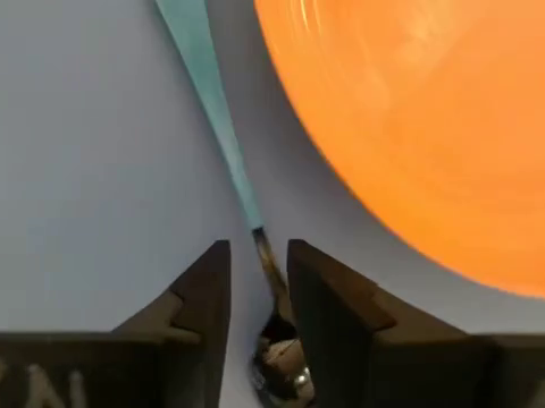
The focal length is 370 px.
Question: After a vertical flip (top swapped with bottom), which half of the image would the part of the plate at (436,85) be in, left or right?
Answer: Right.

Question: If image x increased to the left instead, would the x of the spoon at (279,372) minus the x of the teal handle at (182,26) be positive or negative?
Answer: Negative.

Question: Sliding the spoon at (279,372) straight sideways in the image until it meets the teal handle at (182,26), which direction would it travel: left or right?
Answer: Left.

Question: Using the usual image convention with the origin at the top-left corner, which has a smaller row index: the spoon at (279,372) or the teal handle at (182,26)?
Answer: The teal handle.

